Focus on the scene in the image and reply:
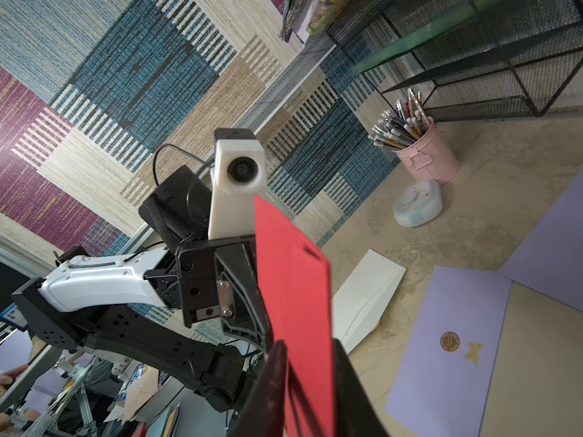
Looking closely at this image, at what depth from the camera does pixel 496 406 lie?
24.9 cm

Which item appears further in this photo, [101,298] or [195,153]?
[195,153]

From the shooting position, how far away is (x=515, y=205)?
366 millimetres

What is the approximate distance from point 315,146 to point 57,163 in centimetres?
65.0

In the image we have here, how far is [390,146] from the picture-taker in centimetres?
50.6

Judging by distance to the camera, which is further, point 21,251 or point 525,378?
point 21,251

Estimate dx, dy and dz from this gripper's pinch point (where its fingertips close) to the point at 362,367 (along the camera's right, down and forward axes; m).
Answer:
(0.111, 0.177, 0.302)

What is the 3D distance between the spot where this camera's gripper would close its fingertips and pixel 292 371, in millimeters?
14

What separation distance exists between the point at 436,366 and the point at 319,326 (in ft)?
1.151

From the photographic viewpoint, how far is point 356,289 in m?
0.518

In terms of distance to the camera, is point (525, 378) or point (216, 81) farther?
point (216, 81)

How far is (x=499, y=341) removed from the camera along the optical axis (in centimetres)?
28.1

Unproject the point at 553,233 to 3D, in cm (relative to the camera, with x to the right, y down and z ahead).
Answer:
(34.5, 1.8, 30.3)

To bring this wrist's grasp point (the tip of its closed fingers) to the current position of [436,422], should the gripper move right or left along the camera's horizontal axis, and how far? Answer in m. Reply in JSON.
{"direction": "right", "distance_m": 0.165}

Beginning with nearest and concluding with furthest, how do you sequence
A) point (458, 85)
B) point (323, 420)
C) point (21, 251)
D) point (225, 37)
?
point (323, 420) → point (458, 85) → point (225, 37) → point (21, 251)

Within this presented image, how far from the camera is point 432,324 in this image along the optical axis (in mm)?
352

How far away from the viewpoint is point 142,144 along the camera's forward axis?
64.8 centimetres

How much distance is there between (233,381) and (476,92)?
763 millimetres

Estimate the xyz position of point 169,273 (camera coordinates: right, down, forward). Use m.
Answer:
(-0.142, 0.060, 0.299)

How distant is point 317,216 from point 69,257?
1.898 ft

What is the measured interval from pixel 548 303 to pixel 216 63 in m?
0.752

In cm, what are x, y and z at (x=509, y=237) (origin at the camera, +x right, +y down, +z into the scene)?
(32.2, 2.6, 34.3)

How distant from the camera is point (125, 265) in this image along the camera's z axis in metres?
0.322

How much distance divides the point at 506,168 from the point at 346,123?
0.411 metres

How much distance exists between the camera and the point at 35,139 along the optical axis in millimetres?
609

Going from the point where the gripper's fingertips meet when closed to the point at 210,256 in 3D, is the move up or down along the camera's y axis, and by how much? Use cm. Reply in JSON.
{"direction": "up", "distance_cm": 2.3}

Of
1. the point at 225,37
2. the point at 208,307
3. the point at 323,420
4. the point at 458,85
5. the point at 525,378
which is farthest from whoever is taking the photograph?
the point at 225,37
